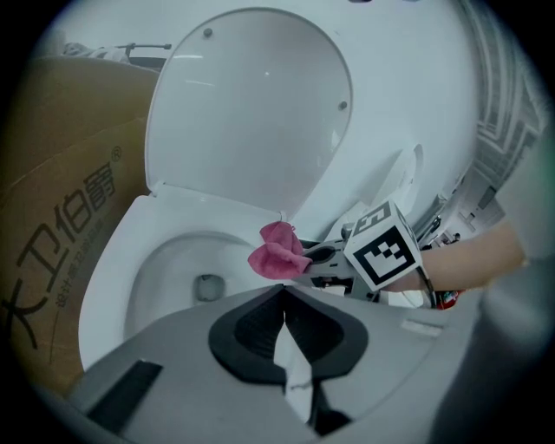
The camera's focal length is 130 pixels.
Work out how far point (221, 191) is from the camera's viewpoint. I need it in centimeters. Close to 26.6 cm.
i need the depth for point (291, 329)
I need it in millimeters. That's 90 mm.
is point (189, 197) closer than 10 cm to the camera no
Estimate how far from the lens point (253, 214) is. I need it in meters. It's 0.295 m away.
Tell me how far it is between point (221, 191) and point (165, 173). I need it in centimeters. My estimate is 12.4 cm.
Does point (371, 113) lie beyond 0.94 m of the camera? no
